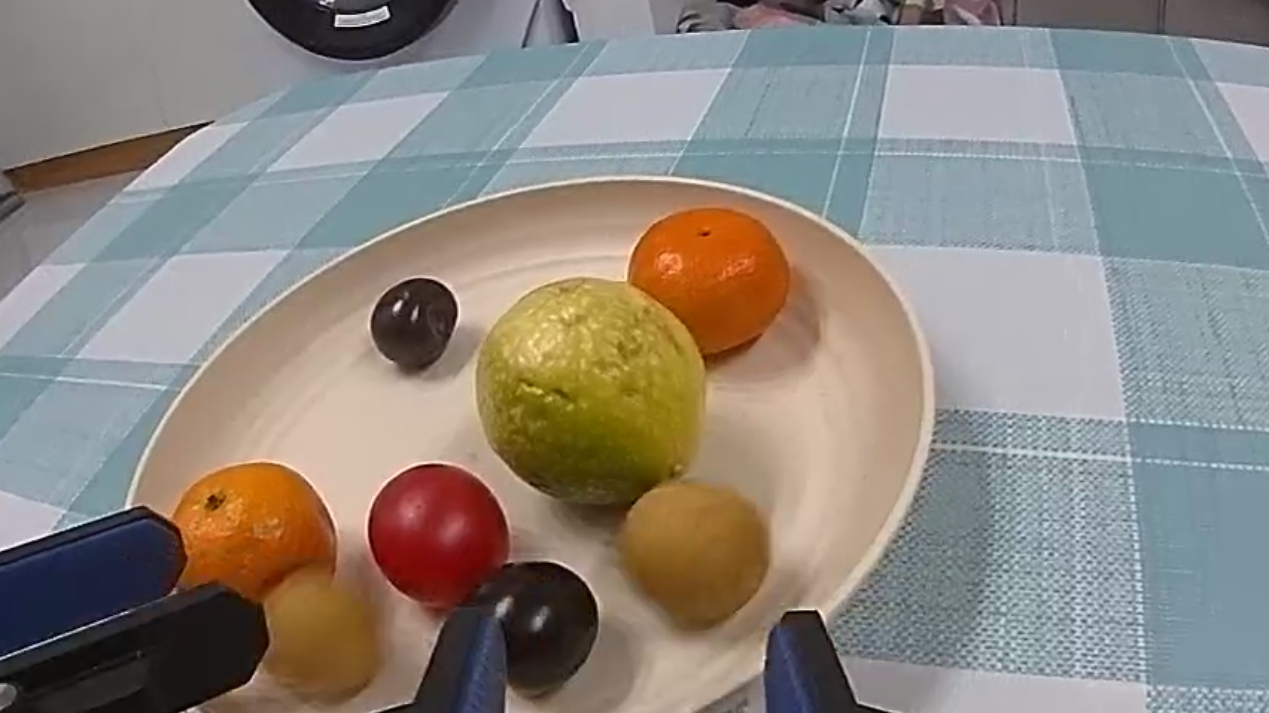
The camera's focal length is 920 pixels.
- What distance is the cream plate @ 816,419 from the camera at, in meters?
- 0.210 meters
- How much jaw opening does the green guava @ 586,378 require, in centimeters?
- 4.6 centimeters
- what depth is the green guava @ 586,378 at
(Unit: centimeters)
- 17.4 centimeters
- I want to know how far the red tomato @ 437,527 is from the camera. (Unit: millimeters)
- 176 millimeters
